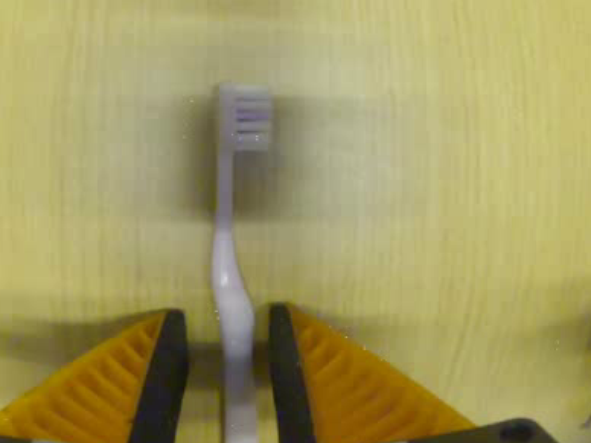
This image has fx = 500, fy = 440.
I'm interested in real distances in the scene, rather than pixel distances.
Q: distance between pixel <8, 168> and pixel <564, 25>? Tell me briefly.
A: roughly 213 mm
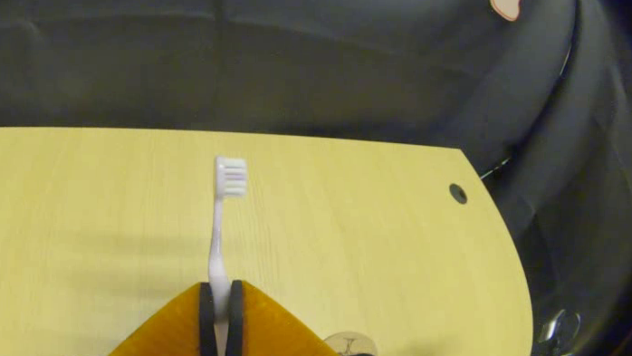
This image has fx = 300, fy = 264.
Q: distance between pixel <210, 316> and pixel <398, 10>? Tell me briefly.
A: roughly 605 mm
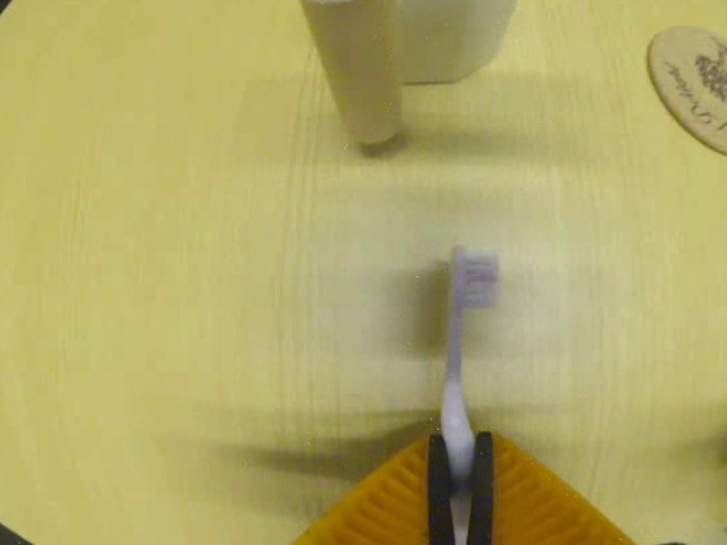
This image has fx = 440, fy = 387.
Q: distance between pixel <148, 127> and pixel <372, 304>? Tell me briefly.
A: roughly 164 mm
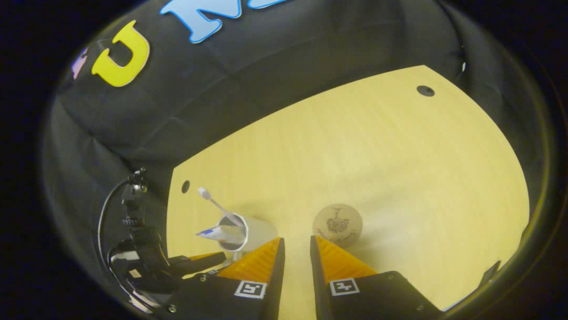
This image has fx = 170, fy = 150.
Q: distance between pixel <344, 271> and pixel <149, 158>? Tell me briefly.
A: roughly 984 mm
